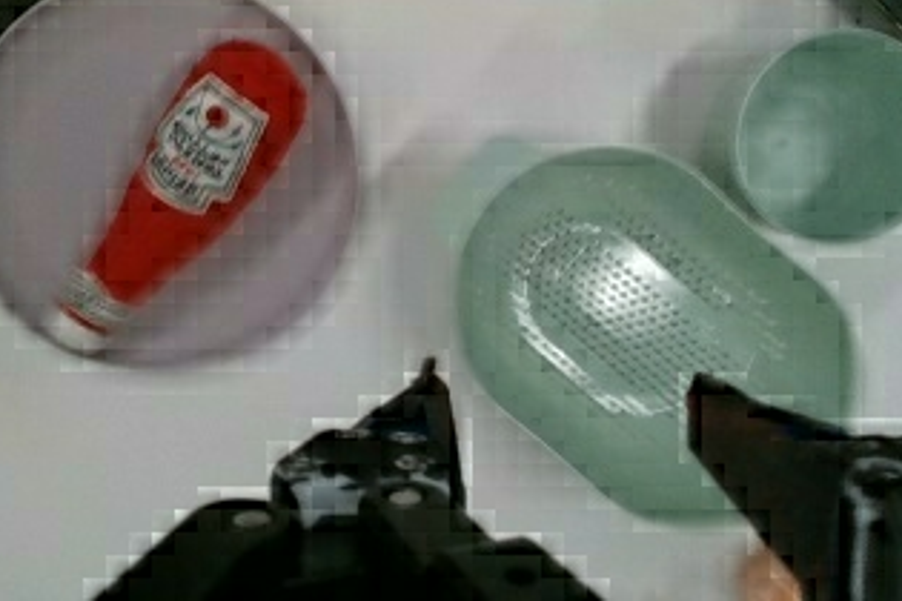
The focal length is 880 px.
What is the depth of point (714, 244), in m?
0.531
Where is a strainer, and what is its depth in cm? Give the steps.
Location: (654, 324)
Endpoints: (544, 446), (746, 223)
Size in the image = √((746 - 544)² + (446 - 223)²) = 301 px
True size ≈ 18.1 cm
Distance from the camera = focal length · true size / size in the image = 880 · 18.1 / 301 = 52.9 cm
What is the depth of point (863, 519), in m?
0.120
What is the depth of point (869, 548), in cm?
11.9
